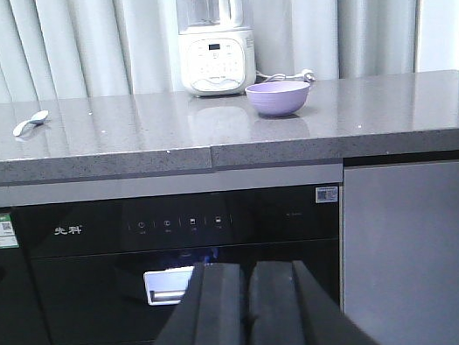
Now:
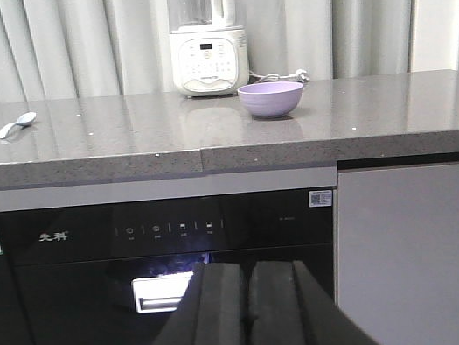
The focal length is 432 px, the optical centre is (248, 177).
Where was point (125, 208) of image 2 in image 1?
[136, 203]
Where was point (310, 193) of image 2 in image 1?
[317, 189]
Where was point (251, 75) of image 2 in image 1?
[258, 75]
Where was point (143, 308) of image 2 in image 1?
[154, 300]
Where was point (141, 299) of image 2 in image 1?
[152, 292]
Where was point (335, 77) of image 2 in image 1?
[341, 77]
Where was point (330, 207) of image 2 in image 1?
[337, 203]
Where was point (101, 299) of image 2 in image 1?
[113, 292]
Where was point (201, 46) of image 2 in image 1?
[209, 47]
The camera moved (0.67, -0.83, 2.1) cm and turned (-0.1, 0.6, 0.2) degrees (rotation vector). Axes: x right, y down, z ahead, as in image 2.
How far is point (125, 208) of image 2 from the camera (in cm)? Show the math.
Match in image 1: (136, 203)
Lens distortion: small
Without the rotation = (136, 203) rotated by (0.1, -0.6, -0.2) degrees = (131, 203)
Disparity in x = 131 - 125 = 6 px, too small to triangulate
Depth ≈ 76.9 cm
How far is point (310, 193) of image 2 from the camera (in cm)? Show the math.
Match in image 1: (317, 189)
Lens distortion: small
Without the rotation = (317, 189) rotated by (0.1, -0.6, -0.2) degrees = (312, 188)
Disparity in y = 188 - 193 = -5 px, too small to triangulate
Depth ≈ 75.9 cm
